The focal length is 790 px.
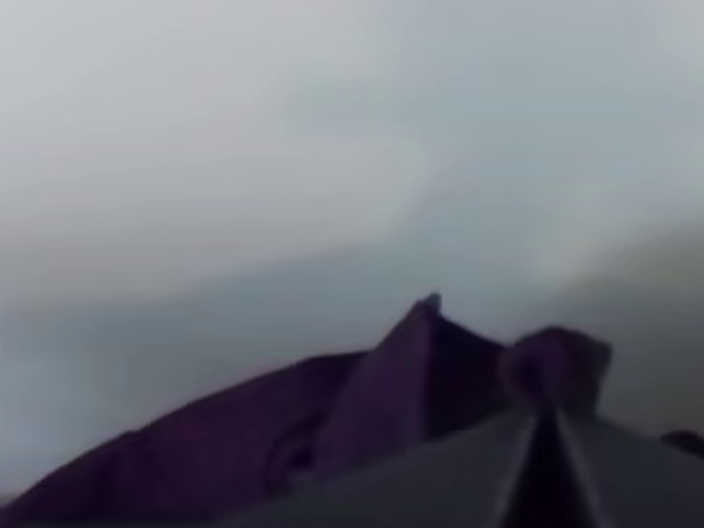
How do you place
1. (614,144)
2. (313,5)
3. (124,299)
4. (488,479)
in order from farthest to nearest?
(124,299), (614,144), (313,5), (488,479)

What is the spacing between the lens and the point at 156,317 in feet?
1.235

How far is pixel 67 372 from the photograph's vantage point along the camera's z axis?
0.414m

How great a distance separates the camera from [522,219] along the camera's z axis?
32.2 cm

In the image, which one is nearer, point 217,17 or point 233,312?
point 217,17

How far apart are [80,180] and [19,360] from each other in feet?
0.492

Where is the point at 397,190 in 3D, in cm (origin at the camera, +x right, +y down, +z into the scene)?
(1.8, -2.9, 31.2)

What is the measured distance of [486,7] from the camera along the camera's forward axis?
24.9cm

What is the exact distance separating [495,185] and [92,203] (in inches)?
6.70

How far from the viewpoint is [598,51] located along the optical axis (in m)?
0.259

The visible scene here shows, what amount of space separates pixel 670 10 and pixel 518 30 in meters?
0.054

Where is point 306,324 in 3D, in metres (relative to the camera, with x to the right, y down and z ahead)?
(-0.022, 0.029, 0.376)

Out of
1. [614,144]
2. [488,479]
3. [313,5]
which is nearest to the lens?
[488,479]

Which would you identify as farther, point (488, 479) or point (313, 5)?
point (313, 5)

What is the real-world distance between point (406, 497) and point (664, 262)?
0.307 m

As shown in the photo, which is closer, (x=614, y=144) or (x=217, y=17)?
(x=217, y=17)

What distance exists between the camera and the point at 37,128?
0.958 feet

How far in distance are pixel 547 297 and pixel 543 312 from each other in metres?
0.011

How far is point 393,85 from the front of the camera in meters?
0.275

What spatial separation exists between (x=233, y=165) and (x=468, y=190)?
94mm

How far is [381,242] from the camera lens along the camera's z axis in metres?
0.334

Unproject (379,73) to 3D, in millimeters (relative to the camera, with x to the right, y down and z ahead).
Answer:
(8, -67, 271)

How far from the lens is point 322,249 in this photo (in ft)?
1.107
